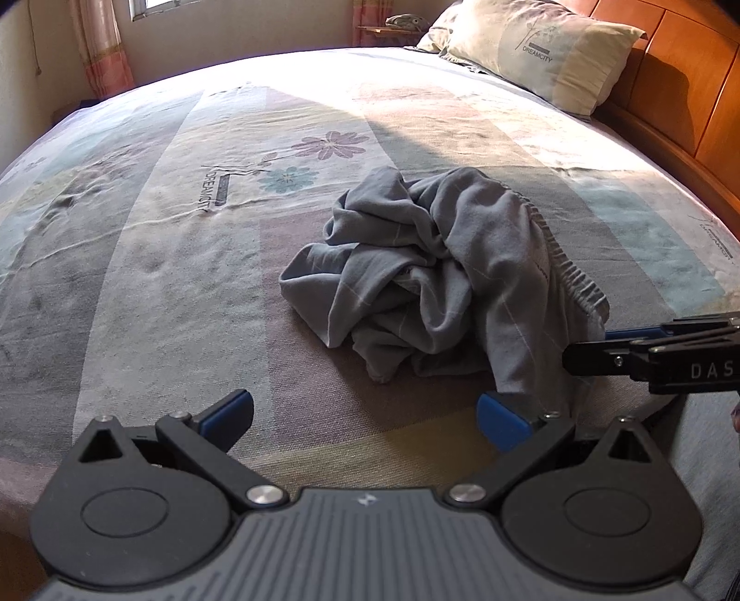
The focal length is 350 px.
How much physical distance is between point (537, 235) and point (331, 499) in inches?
7.11

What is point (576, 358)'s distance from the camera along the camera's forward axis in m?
0.158

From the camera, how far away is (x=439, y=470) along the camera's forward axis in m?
0.186

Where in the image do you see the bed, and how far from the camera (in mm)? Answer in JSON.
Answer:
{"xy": [139, 259], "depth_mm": 287}

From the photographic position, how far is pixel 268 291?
10.50 inches

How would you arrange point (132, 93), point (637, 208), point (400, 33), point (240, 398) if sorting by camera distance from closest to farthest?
point (240, 398)
point (637, 208)
point (132, 93)
point (400, 33)

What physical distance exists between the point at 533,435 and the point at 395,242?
0.504 feet

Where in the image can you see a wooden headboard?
(685, 79)

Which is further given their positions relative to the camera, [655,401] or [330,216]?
[330,216]

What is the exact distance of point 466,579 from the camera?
38 millimetres

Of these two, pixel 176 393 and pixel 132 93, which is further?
pixel 132 93

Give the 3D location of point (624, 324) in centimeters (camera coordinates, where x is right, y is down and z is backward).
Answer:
(23.8, 1.1, -25.4)

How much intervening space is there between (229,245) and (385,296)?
0.176 meters

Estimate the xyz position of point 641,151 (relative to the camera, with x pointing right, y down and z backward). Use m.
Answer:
(0.710, -0.415, -0.604)

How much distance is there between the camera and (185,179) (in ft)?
1.268

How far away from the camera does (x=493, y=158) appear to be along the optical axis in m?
0.433

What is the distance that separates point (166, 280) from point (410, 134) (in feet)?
1.301

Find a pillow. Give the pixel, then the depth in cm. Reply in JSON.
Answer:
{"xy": [541, 51], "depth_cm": 62.8}

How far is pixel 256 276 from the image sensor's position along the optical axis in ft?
0.908

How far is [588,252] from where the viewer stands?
31.5 centimetres
